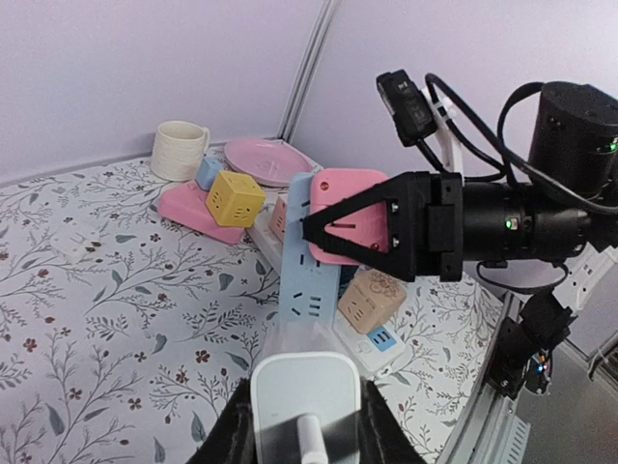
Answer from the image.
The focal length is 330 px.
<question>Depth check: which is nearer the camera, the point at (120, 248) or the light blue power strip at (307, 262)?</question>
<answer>The nearer one is the light blue power strip at (307, 262).</answer>
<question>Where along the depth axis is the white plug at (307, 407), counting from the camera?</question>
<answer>The white plug at (307, 407) sits about 2.9 inches away.</answer>
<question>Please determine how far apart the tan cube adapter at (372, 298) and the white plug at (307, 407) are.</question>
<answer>About 12.0 inches apart.</answer>
